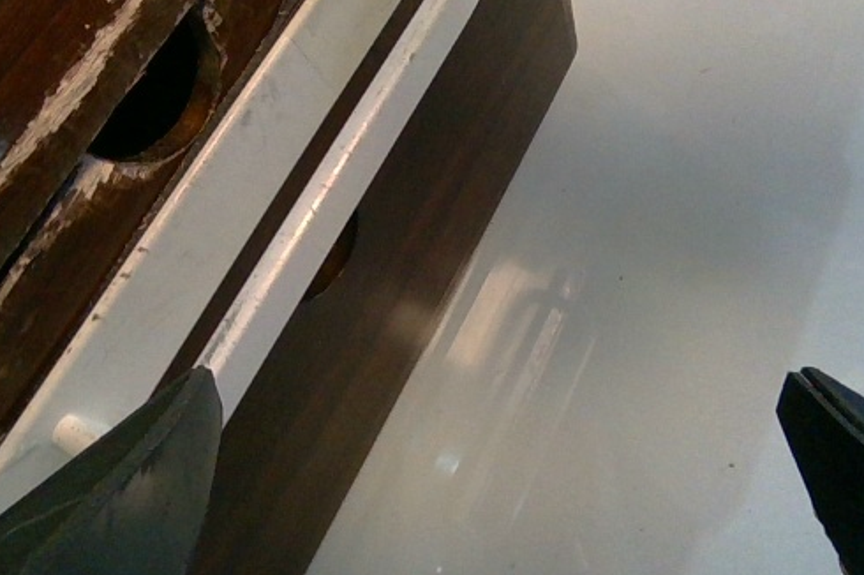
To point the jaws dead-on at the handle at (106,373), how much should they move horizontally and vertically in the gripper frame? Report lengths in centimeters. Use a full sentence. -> The alignment correction needed for the handle at (106,373) in the gripper frame is 8.1 cm to the left and 3.4 cm down.
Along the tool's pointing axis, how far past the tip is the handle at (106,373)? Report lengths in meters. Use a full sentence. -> The fingertips would draw level with the handle at (106,373) after a forward move of 0.045 m.
